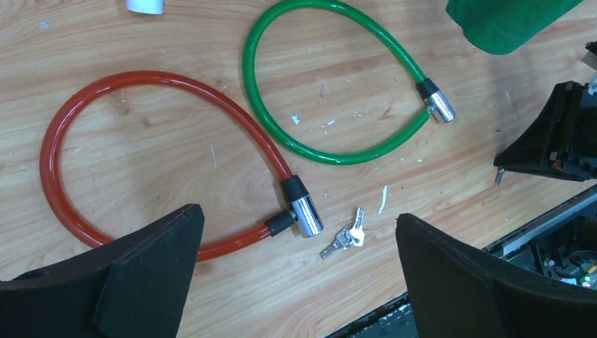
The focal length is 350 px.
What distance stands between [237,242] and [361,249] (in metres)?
0.14

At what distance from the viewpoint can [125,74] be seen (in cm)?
29.9

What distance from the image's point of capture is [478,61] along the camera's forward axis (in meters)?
0.47

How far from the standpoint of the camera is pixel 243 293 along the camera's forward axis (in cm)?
32.8

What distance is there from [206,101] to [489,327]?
30.4 cm

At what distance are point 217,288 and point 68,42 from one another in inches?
9.90

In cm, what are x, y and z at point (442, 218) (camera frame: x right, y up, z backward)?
(17.9, -6.1, -42.6)

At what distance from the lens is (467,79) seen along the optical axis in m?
0.46

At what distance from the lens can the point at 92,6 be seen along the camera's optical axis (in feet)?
0.99

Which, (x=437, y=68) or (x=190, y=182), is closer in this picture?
(x=190, y=182)

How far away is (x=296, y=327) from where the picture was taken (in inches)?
13.59

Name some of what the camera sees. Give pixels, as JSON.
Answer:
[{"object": "red cable lock", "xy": [83, 96]}, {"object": "green cable lock", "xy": [330, 156]}]

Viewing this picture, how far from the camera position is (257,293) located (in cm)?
33.3

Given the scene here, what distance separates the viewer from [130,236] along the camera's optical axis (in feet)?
0.34

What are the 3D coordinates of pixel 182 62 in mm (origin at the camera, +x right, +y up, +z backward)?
(-109, 100, -326)

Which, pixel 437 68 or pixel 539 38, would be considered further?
pixel 539 38

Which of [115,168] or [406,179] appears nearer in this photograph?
[115,168]

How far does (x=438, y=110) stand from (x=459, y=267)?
0.37 metres
